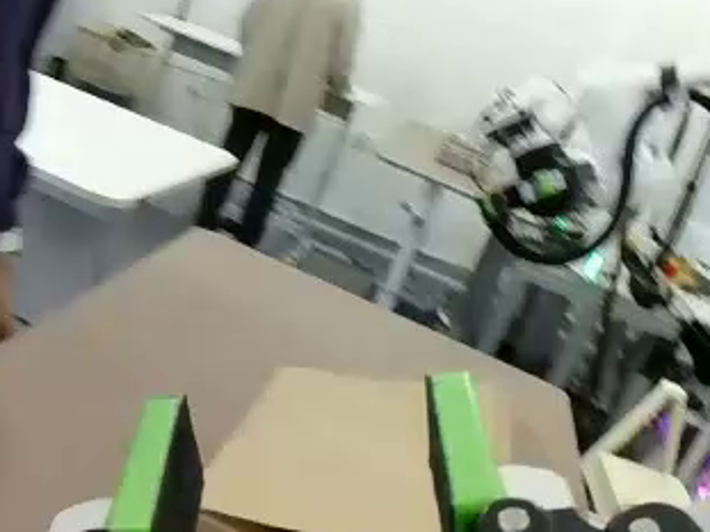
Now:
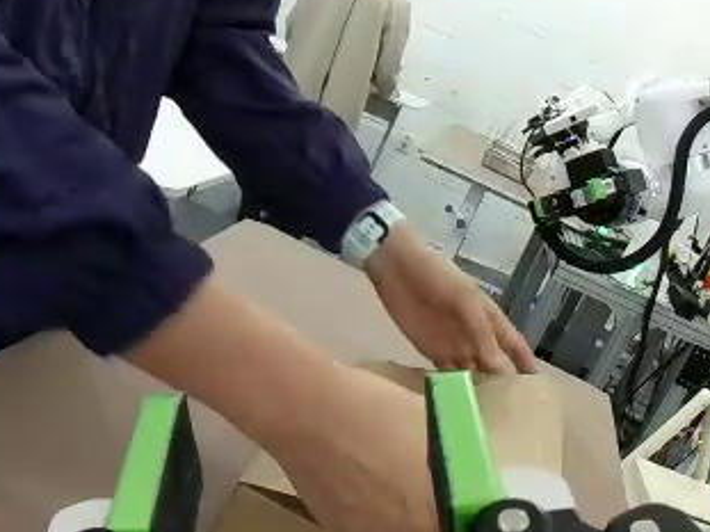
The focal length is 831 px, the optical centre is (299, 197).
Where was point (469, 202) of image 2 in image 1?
[425, 199]
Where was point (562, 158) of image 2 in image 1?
[512, 153]
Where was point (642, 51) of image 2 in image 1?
[596, 42]
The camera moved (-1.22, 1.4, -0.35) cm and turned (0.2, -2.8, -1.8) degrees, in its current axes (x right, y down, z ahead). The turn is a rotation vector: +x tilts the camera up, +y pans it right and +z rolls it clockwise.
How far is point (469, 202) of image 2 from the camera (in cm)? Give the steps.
Same point in image 1: (425, 199)
Lens distortion: small
Corrected for the turn = (425, 199) rotated by (-0.2, 2.8, 1.8) degrees = (467, 207)
Shift in y = 207 - 202 = 5 px, too small to triangulate
Depth ≈ 267.5 cm
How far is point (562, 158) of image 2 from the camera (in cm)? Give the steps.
Same point in image 1: (512, 153)
Lens distortion: too large to triangulate
Depth ≈ 100.0 cm
